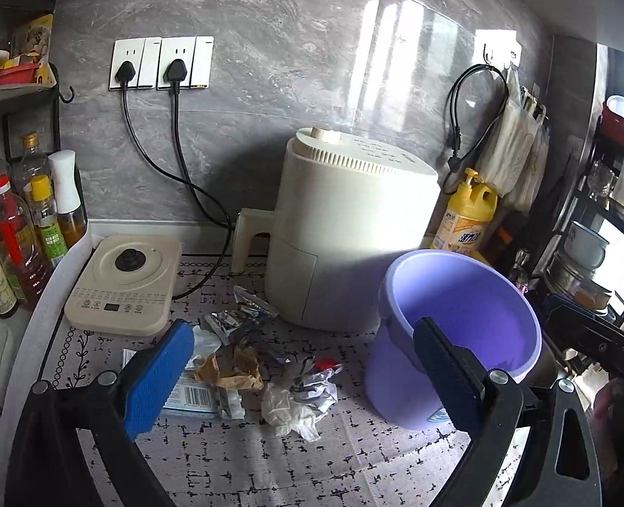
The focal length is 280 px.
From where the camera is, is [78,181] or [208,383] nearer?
[208,383]

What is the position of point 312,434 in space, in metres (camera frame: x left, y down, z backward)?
(-0.002, 0.203, -0.262)

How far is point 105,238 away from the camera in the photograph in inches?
16.53

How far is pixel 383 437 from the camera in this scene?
274 millimetres

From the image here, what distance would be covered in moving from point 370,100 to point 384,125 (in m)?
0.06

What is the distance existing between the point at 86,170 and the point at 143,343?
335 mm

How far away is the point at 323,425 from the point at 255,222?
0.29 metres

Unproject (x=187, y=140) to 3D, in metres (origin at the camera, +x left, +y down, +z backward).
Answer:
(0.207, -0.188, -0.403)

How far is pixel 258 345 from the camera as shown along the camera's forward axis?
0.36m

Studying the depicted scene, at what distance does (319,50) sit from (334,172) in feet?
0.88

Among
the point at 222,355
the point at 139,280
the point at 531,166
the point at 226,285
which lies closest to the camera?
the point at 222,355

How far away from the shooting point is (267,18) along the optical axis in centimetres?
31.5

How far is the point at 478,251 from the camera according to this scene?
67.4 cm

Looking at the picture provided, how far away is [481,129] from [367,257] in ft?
1.58

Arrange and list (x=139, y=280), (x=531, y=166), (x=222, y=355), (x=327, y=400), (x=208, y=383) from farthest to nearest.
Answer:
1. (x=531, y=166)
2. (x=139, y=280)
3. (x=222, y=355)
4. (x=327, y=400)
5. (x=208, y=383)

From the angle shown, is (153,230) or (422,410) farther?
(153,230)

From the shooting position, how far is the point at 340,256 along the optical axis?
32.4cm

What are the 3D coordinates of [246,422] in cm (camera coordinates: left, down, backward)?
(7.1, 18.9, -26.1)

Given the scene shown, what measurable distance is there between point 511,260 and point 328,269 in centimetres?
59.8

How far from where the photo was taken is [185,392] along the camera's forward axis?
24.2cm

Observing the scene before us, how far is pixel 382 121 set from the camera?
468mm

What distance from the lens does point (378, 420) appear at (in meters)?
0.29
